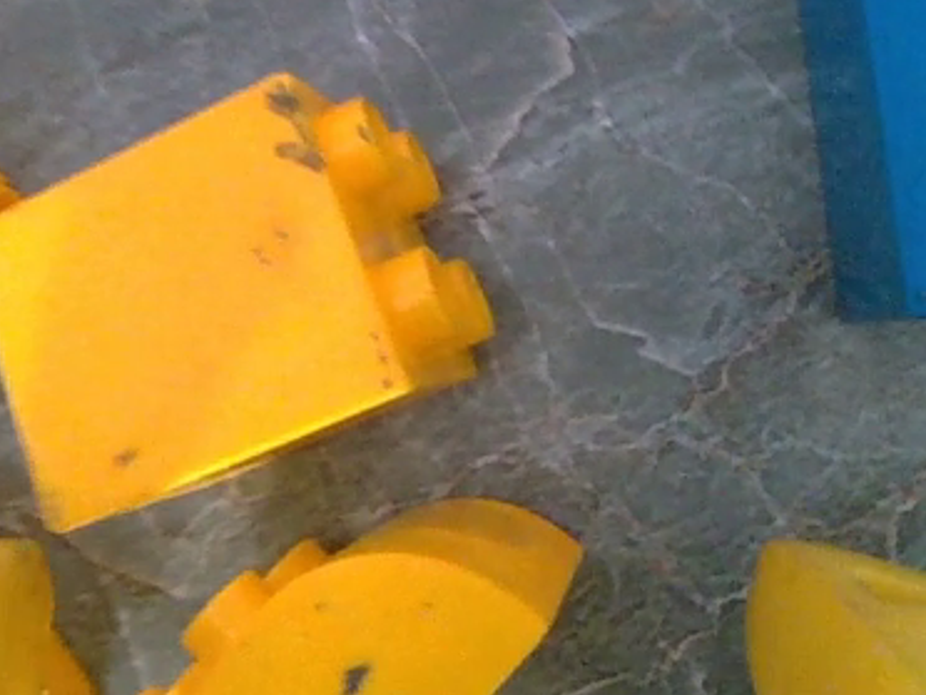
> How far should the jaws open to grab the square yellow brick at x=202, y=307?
3.2 cm.
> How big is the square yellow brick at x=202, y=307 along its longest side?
5.0 cm.
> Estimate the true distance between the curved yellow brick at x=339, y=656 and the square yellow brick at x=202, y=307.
3.3 cm.
